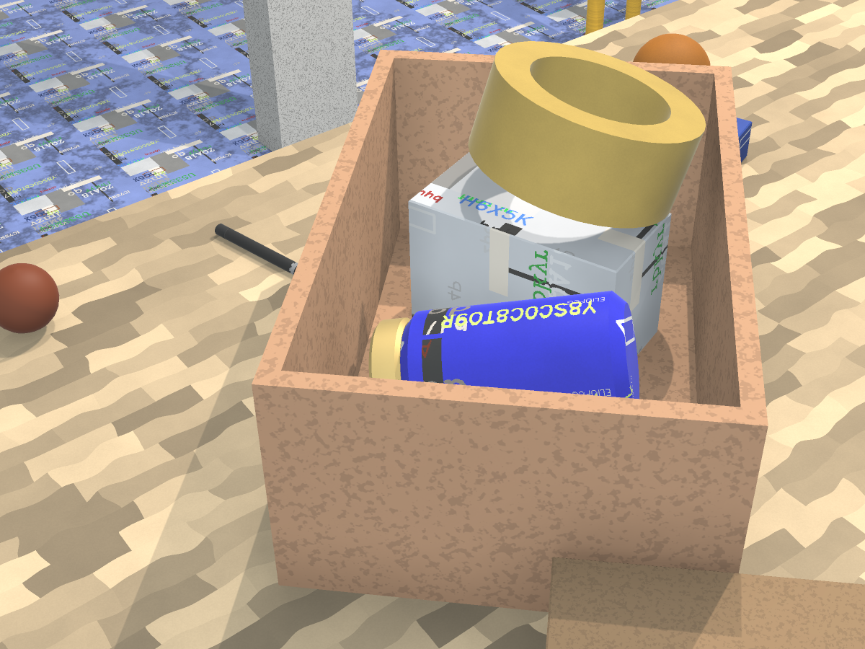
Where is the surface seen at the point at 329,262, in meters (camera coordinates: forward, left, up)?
(0.587, 0.048, 0.029)

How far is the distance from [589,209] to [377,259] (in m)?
0.148

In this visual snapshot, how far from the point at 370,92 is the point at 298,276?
17.3 centimetres

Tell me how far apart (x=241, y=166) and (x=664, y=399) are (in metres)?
0.355

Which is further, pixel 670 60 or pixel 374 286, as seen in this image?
pixel 670 60

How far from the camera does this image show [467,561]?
54.7cm

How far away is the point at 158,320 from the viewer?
73.1cm

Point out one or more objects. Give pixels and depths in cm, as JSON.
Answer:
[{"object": "jar", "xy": [516, 346], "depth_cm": 56.2}]

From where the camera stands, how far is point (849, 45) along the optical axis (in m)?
0.999

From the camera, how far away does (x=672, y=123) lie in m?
0.634

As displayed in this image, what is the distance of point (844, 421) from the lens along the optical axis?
2.150 ft

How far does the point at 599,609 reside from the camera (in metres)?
0.505

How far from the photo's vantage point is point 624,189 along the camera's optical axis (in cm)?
61.7

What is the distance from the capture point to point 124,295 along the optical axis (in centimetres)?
75.1

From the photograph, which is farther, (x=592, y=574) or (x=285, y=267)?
(x=285, y=267)

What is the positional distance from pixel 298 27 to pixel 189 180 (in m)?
0.325

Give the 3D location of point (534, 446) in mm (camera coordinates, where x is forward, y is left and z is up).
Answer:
(500, -40, -48)

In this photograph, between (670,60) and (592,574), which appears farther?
(670,60)
